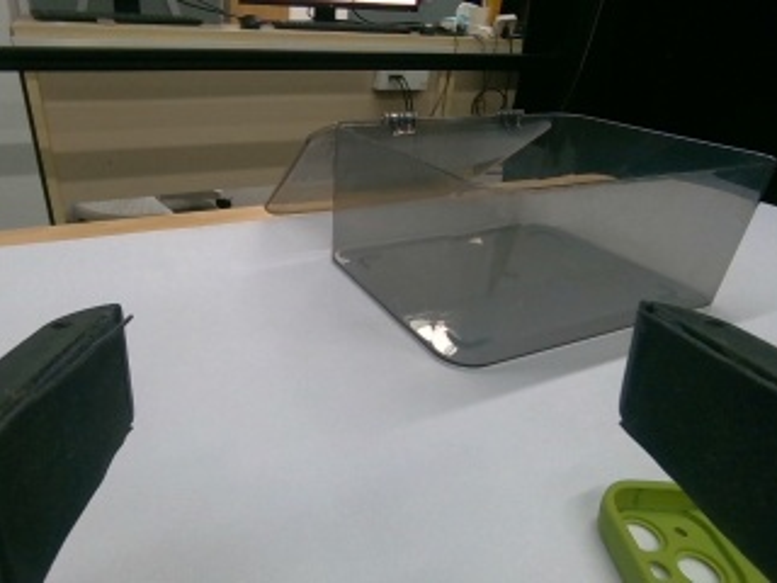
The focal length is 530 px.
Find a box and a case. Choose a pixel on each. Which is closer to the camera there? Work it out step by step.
Box: pixel (532, 229), depth ≈ 24.4 cm
Case: pixel (666, 547), depth ≈ 18.5 cm
Comparison: 18.5 < 24.4
Answer: case
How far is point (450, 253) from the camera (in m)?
0.254
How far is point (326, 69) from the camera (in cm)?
117.2
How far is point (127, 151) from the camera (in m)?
1.390
